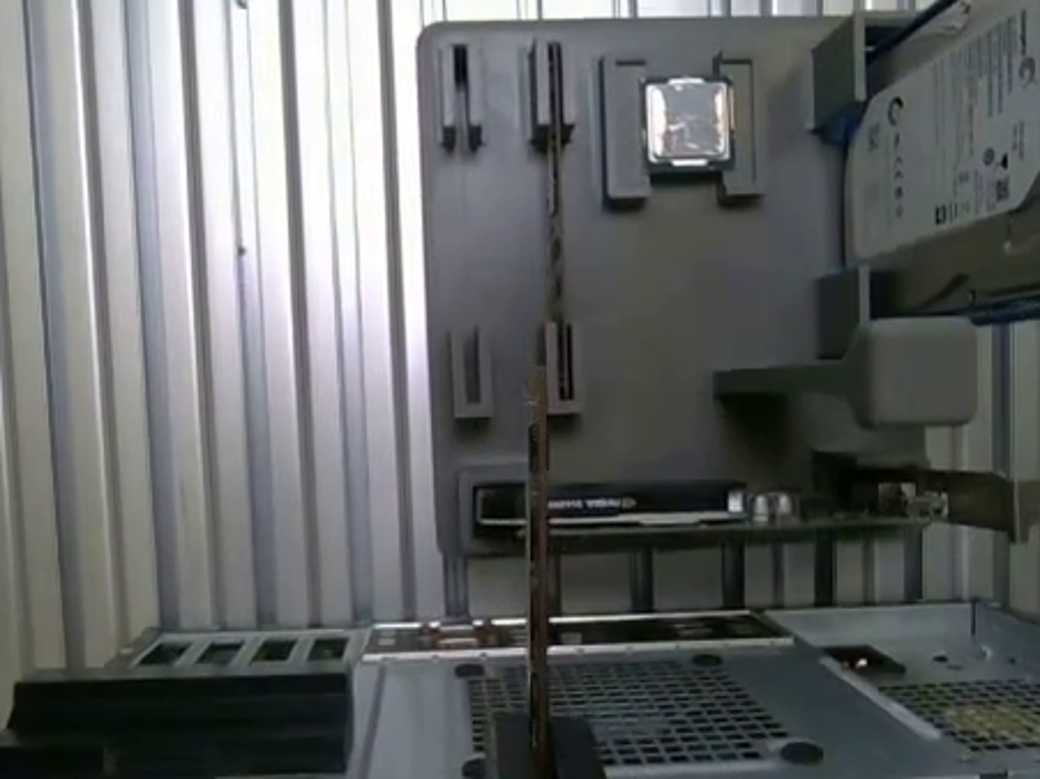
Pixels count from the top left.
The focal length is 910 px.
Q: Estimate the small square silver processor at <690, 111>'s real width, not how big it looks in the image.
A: about 3.4 cm
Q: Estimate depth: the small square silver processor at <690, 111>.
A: about 35.3 cm
